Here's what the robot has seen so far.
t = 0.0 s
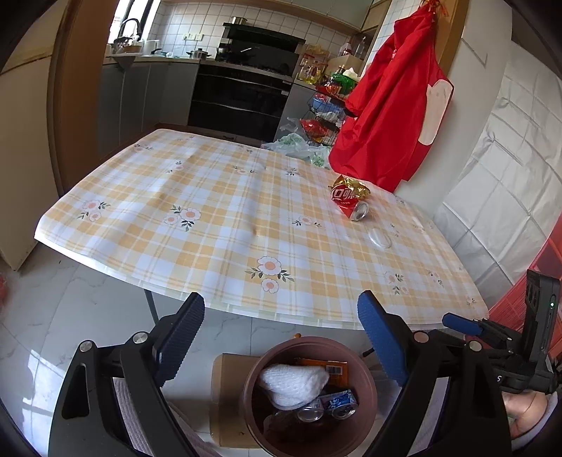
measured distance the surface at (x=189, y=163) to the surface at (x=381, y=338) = 545 mm.
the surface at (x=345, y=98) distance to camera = 1228 mm.
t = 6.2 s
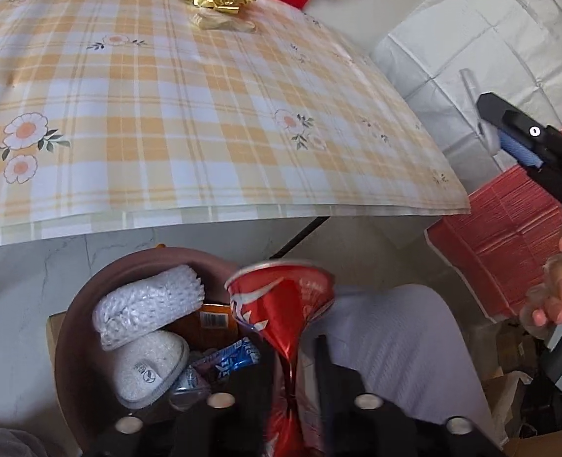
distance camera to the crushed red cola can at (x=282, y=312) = 109 mm.
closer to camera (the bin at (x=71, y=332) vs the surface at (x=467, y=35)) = The bin at (x=71, y=332).
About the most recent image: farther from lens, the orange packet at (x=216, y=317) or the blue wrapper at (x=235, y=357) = The orange packet.
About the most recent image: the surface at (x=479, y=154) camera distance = 797 mm.
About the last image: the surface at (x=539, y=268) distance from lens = 836 mm.
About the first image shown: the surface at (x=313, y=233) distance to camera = 438 mm.
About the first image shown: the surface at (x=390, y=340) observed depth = 73 mm.
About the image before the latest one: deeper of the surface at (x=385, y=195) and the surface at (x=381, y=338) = The surface at (x=385, y=195).
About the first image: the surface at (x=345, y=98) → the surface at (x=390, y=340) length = 1562 mm.
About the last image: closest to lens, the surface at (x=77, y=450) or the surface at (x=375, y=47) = The surface at (x=77, y=450).
